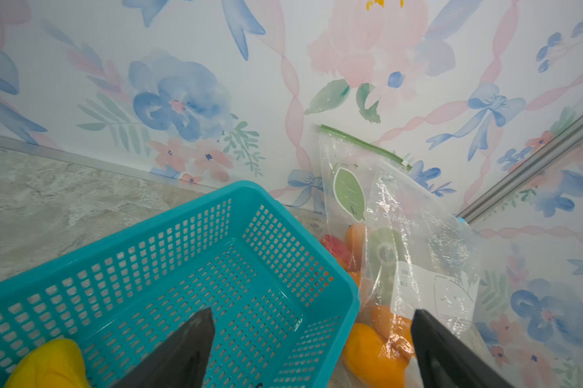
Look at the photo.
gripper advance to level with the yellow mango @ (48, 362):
5.4 centimeters.
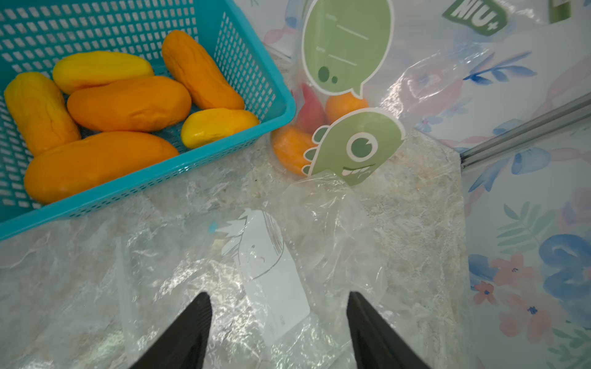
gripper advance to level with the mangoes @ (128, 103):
22.7 centimeters.
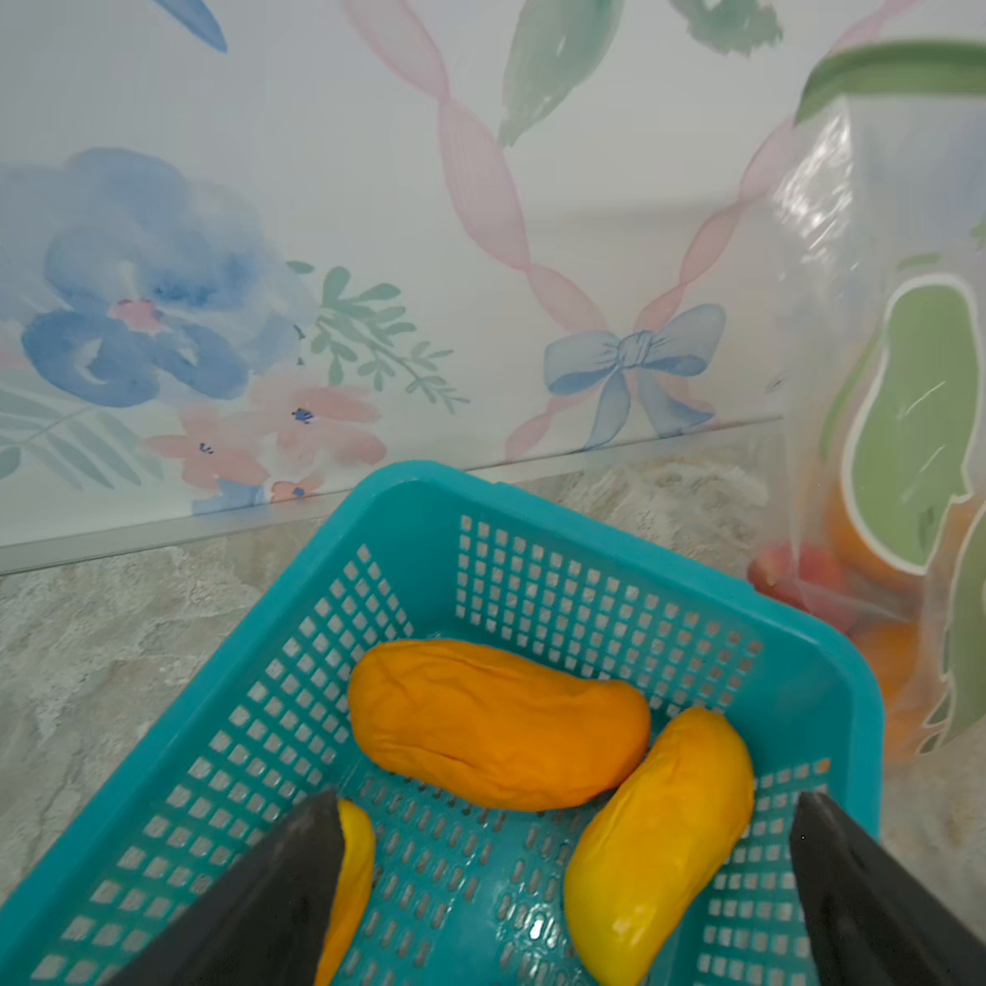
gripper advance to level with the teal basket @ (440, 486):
19.7 centimeters.
